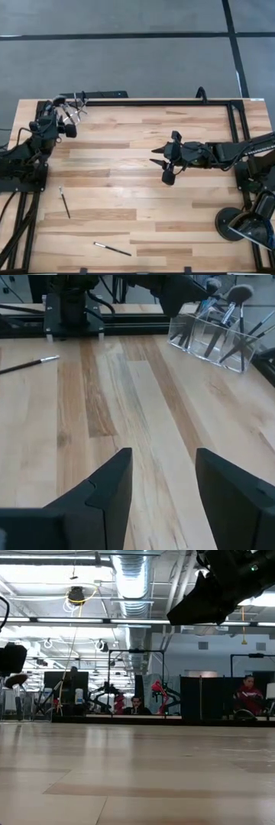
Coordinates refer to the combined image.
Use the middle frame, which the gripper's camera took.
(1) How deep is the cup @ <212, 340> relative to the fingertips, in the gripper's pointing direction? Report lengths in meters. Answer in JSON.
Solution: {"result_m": 0.423}
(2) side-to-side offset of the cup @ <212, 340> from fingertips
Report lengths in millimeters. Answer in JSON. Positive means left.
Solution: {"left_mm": -134}
